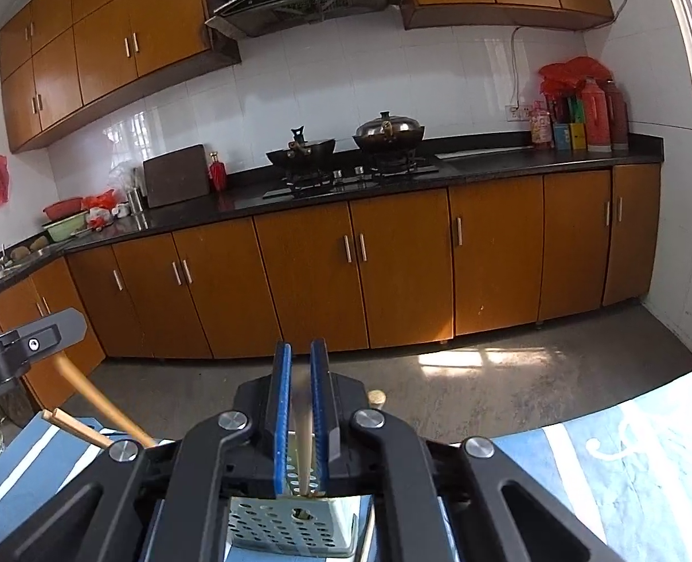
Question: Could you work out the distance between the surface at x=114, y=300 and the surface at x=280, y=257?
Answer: Looks like 0.96 meters.

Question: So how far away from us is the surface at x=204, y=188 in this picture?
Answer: 1.80 meters.

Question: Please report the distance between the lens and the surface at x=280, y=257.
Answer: It's about 1.41 meters away.

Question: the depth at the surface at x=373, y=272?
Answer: I'd say 1.41 meters.

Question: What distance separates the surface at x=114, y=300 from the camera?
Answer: 1.56 meters or so.

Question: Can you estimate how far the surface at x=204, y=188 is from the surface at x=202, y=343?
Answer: It's about 0.84 meters.

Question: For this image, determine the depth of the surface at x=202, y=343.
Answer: The surface at x=202, y=343 sits about 1.62 meters away.

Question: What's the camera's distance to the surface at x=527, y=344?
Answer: About 1.45 meters.

